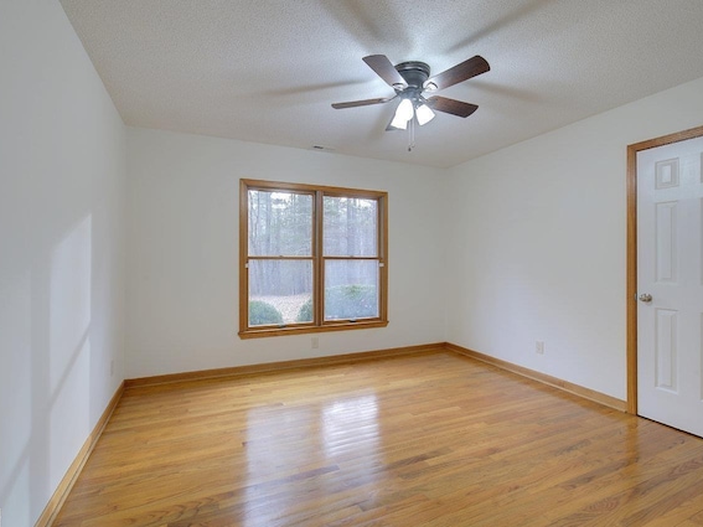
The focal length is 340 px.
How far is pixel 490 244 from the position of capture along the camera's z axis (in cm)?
437

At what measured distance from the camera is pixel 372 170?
4536 millimetres

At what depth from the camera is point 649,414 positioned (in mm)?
2836

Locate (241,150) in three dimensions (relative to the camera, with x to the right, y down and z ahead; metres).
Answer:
(-1.24, -1.26, 3.79)

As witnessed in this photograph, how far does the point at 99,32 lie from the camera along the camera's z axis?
6.42 feet

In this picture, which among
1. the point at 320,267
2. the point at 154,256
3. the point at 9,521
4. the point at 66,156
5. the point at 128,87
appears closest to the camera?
the point at 9,521

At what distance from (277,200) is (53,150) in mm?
2498

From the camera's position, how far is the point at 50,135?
159 centimetres

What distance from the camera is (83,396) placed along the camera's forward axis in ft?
6.85

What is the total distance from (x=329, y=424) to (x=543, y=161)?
11.0ft

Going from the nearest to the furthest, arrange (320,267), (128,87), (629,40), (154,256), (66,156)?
(66,156)
(629,40)
(128,87)
(154,256)
(320,267)

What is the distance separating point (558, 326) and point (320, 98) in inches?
125

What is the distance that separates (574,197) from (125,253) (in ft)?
14.5

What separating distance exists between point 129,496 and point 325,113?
3.08 m

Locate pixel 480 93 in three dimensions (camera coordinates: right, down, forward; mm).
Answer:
(1018, -1348, 2763)

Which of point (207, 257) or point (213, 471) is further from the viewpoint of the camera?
point (207, 257)

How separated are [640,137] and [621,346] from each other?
1761 millimetres

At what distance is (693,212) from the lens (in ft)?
8.56

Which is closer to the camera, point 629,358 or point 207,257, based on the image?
point 629,358

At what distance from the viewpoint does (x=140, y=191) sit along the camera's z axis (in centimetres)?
339

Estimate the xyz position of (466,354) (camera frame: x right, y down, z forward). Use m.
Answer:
(1.54, 1.21, 4.67)

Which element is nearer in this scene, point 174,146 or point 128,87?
point 128,87

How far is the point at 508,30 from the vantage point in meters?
2.02
